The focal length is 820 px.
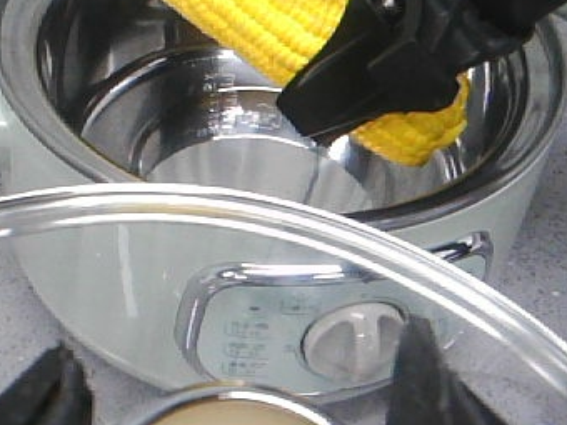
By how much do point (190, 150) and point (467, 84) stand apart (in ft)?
0.516

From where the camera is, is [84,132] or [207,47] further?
[207,47]

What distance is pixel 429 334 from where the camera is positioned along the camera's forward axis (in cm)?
12.5

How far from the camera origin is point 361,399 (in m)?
0.358

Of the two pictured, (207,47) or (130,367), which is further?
(207,47)

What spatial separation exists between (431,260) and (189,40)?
282 millimetres

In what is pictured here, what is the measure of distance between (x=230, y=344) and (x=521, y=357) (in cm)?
13.7

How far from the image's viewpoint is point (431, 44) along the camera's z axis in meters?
0.266

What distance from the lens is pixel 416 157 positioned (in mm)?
349

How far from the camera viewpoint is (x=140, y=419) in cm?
10.3

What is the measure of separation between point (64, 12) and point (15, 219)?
0.662ft

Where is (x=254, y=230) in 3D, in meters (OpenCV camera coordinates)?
(-0.007, 0.005, 0.202)

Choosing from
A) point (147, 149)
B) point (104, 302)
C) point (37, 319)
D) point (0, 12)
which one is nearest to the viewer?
point (104, 302)

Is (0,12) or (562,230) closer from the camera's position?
(0,12)

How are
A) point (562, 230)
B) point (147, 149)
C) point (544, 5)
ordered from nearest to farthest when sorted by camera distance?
point (544, 5) < point (147, 149) < point (562, 230)

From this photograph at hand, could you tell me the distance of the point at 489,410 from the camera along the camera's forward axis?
101mm

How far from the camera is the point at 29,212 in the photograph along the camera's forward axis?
0.603 feet

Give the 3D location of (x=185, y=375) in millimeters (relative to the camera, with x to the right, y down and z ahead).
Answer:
(-37, 62, 309)

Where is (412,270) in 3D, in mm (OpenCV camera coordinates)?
(29, 13, 186)

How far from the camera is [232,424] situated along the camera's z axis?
10.2 centimetres

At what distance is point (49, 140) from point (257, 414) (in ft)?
0.666

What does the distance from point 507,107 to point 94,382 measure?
211mm

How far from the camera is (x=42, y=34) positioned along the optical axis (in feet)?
1.109
